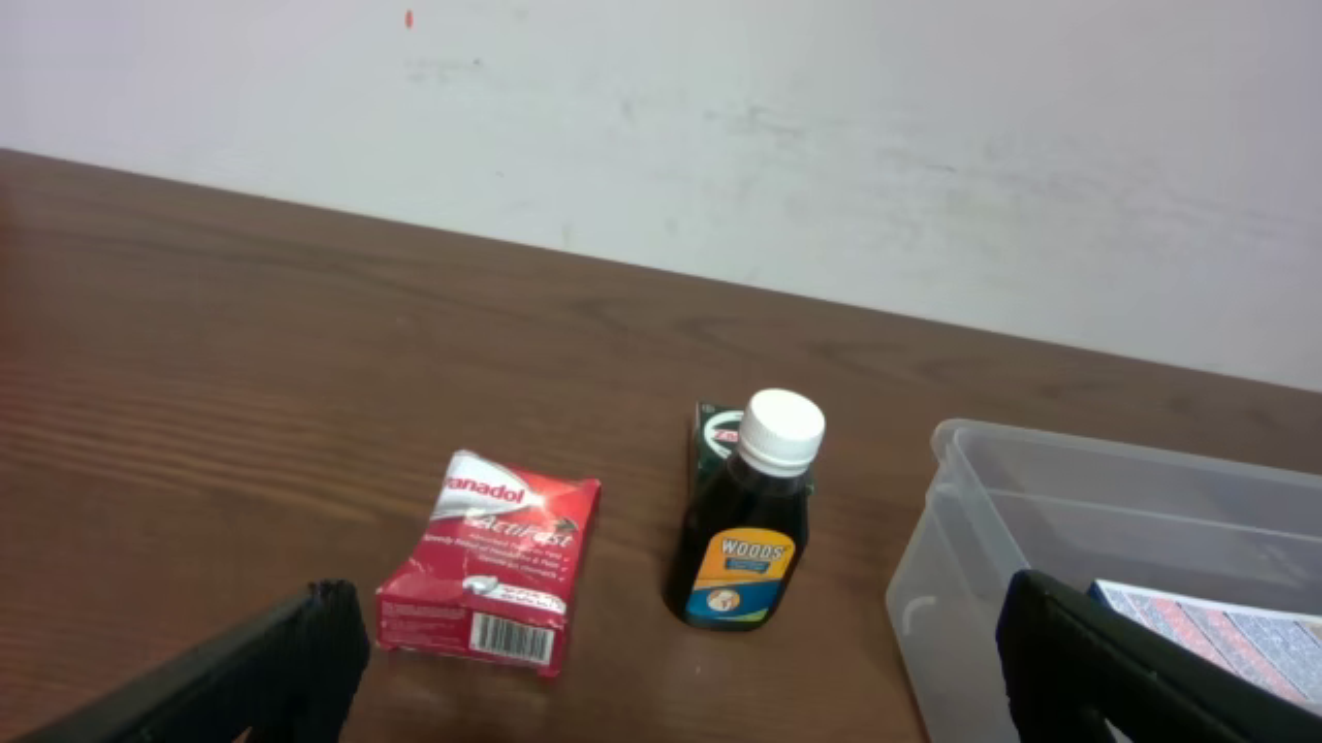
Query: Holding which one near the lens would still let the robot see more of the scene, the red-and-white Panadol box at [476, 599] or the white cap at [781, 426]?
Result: the white cap
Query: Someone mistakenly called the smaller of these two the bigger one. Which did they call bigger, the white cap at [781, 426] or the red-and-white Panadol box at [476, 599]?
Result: the white cap
